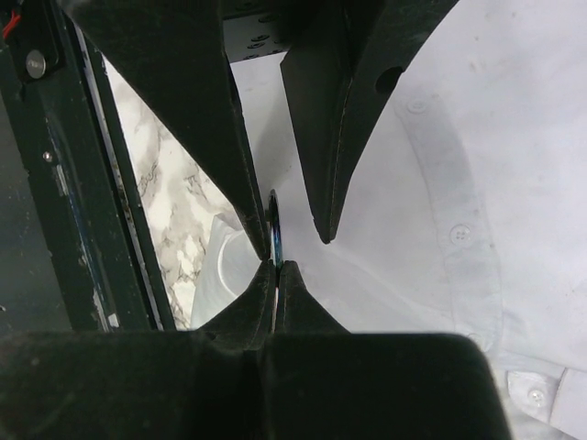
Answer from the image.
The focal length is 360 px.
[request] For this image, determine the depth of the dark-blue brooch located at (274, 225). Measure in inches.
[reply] 5.8in
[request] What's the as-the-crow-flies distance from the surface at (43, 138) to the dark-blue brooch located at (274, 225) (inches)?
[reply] 15.8in
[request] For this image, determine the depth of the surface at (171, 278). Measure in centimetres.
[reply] 38.1cm
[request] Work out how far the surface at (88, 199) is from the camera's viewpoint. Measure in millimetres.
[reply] 407mm
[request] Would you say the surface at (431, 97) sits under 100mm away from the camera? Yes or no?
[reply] No
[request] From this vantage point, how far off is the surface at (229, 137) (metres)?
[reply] 0.093m
